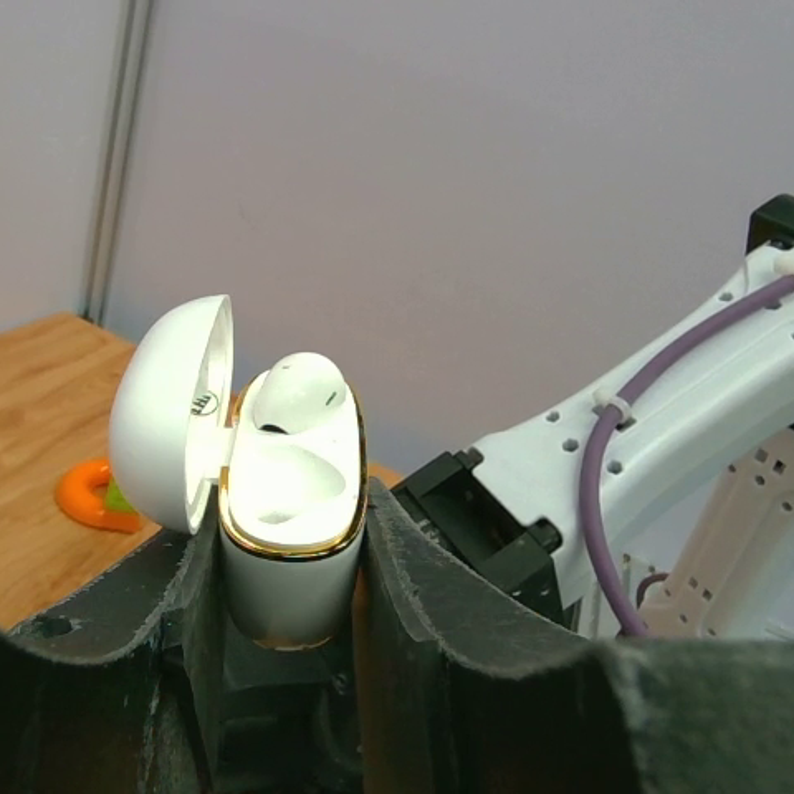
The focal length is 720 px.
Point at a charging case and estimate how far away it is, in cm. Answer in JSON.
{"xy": [187, 445], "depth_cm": 9.8}
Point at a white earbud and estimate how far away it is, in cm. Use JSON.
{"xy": [300, 401], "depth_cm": 12.2}
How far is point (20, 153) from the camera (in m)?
0.793
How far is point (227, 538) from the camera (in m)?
0.102
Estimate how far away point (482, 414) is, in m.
0.847
